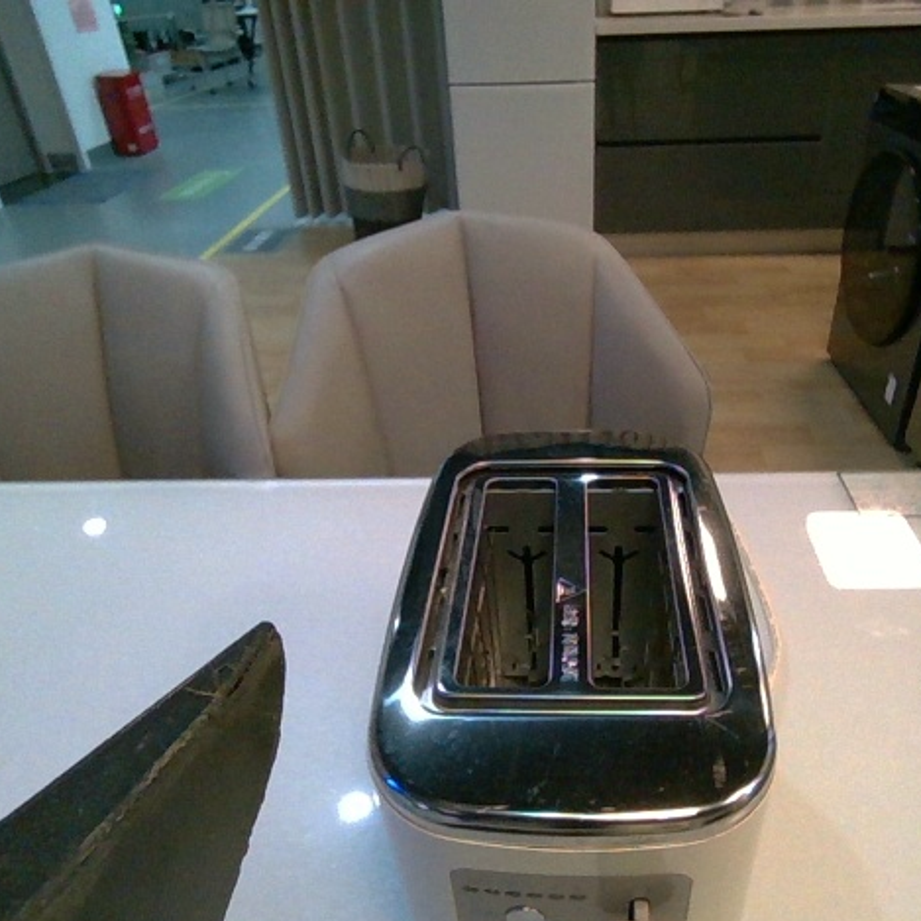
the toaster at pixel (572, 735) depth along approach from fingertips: 120 mm
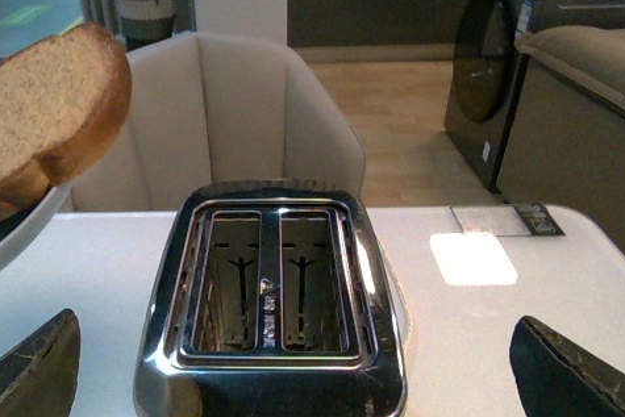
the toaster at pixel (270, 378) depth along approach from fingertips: 123 mm
